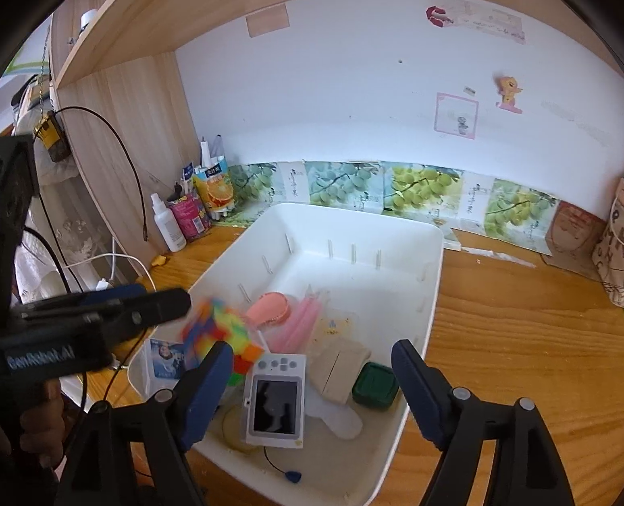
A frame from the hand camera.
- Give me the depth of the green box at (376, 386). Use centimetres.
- 18.8 cm.
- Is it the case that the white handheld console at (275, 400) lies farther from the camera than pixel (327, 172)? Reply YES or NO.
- NO.
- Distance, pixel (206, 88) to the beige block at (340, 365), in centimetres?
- 58.4 cm.
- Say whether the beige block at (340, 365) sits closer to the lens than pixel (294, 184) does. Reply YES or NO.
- YES.
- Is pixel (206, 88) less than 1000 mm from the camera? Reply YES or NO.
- YES.
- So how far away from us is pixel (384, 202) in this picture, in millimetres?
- 478 mm.
